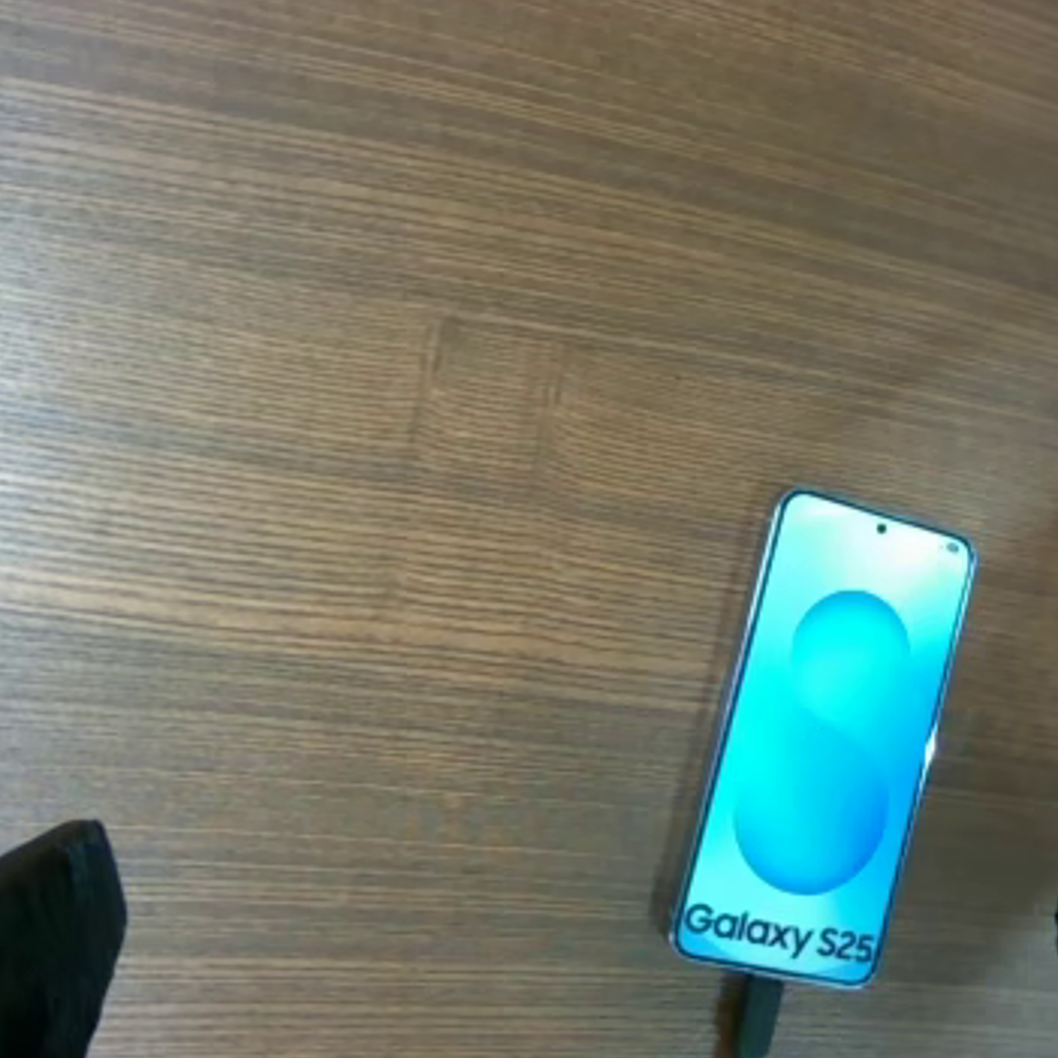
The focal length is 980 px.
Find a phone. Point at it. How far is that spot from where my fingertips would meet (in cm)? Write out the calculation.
Where the fingertips would meet: at (591, 876), depth: about 9.5 cm
Phone: at (830, 718), depth: about 30.1 cm
Ahead = object depth - fingertip depth = 30.1 - 9.5 = 20.6 cm
Right of the fingertips: about 7.1 cm
Down from the fingertips: about 2.4 cm
Total distance = sqrt(ahead^2 + right^2 + down^2) = sqrt(20.6^2 + 7.1^2 + 2.4^2) = 21.9 cm
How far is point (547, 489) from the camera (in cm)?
28.8
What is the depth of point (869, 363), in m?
0.315
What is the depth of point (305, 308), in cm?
27.1
